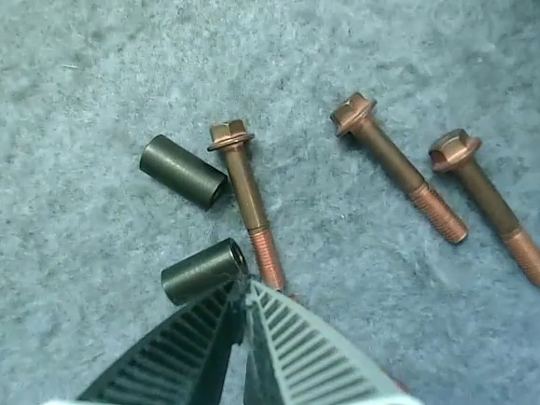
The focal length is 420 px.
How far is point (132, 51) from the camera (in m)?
0.185
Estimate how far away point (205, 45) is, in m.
0.182
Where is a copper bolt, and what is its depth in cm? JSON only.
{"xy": [353, 117], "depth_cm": 16.3}
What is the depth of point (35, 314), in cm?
20.2
